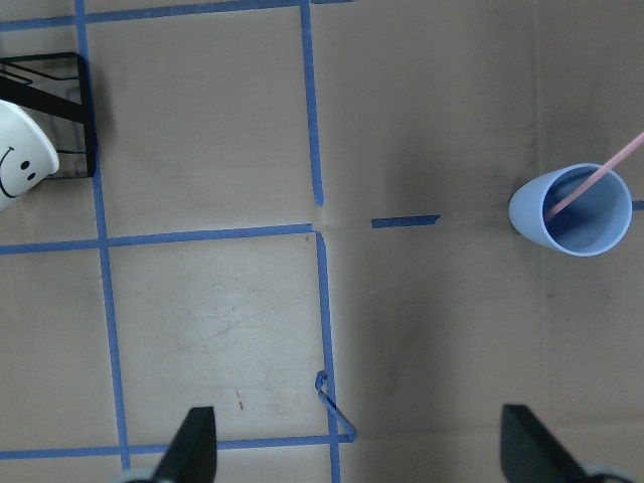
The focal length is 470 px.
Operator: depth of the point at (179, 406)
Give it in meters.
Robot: 0.525
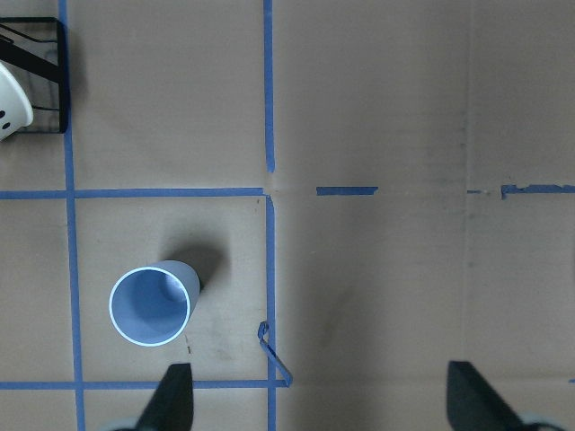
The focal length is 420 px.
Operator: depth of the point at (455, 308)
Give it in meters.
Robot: 0.510
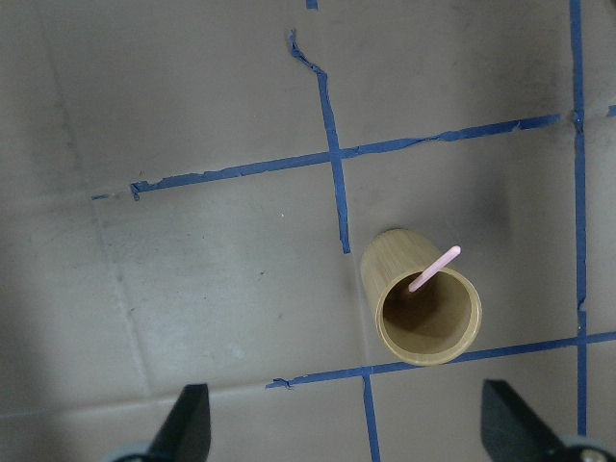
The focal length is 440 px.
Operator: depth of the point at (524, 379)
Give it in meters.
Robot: 0.494
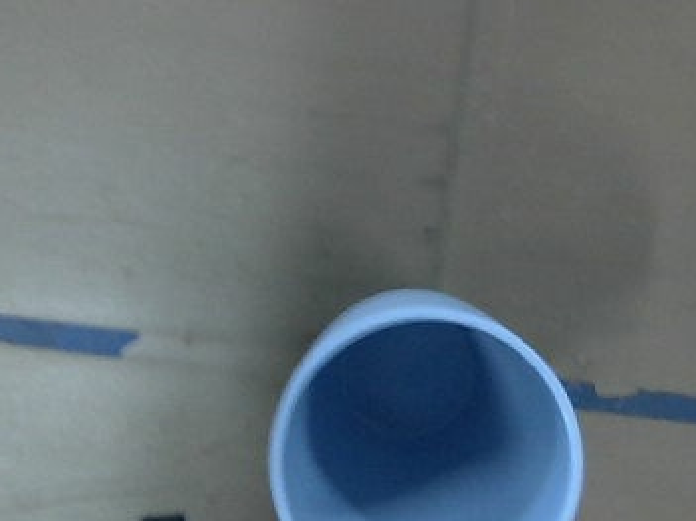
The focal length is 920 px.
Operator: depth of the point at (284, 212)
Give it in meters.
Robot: 0.332
